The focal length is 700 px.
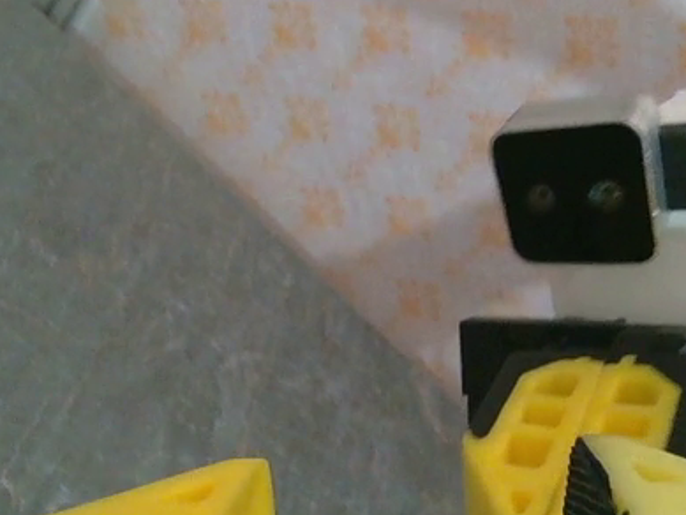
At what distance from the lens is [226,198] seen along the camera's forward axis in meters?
0.701

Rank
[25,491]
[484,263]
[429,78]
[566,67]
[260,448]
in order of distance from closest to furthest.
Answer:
[25,491] < [260,448] < [566,67] < [429,78] < [484,263]

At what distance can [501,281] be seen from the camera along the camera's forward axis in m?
0.704

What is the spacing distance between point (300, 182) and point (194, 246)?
0.155 metres

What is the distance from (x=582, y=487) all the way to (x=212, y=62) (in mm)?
690

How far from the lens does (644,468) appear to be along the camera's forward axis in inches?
3.15

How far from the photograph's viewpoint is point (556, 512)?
132mm

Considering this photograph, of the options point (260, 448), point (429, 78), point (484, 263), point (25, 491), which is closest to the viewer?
point (25, 491)

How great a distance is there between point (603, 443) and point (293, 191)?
0.668 m

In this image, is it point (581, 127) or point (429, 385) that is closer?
point (581, 127)

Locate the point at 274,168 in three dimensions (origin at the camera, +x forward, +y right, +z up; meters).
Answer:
(0.740, -0.071, 0.095)

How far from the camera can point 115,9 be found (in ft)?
2.381

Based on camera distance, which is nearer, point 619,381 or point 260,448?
point 619,381

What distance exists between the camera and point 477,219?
686 millimetres

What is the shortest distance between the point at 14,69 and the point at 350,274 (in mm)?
372

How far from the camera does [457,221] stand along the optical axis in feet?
2.277

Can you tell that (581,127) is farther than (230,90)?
No

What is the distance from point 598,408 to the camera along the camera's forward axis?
0.155 meters

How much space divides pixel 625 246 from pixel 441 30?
48.7cm

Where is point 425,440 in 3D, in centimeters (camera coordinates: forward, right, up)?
(66.3, 7.9, -17.2)

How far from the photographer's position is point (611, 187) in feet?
0.573

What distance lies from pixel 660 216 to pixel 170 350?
0.425m

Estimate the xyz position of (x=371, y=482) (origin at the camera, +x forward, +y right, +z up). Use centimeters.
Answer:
(58.4, 2.4, -18.5)
